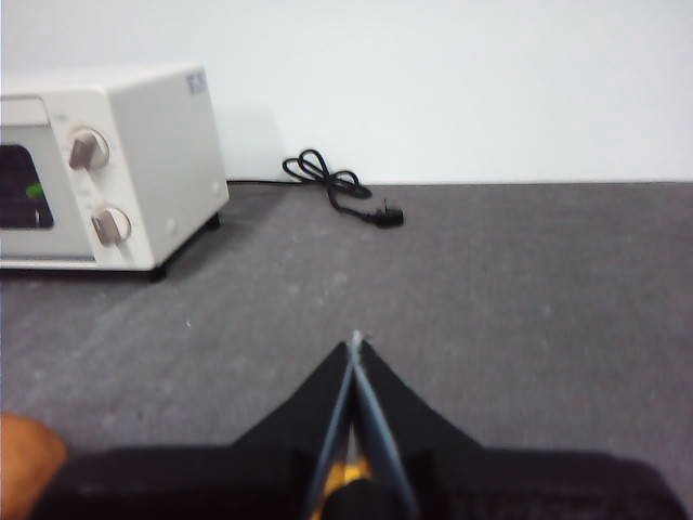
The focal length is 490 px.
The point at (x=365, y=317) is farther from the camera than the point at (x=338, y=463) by 339 millimeters.
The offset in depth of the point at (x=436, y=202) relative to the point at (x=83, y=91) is 285 millimeters.
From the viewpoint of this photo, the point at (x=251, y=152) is 792 millimeters away.
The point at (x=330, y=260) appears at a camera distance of 554 millimeters.
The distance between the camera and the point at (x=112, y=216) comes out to 469 millimeters.
